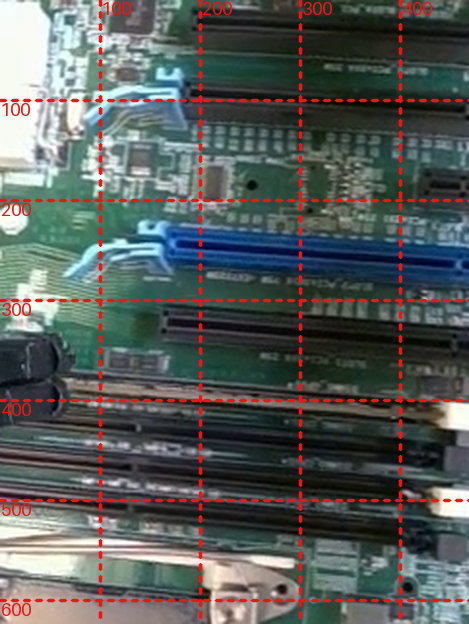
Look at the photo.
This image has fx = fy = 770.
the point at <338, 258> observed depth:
19.7 cm.
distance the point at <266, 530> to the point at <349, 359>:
4.9 cm.
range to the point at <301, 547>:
19.7 cm.
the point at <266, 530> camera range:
19.6 cm.
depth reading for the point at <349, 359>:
20.1 cm.
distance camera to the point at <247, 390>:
20.1 cm.
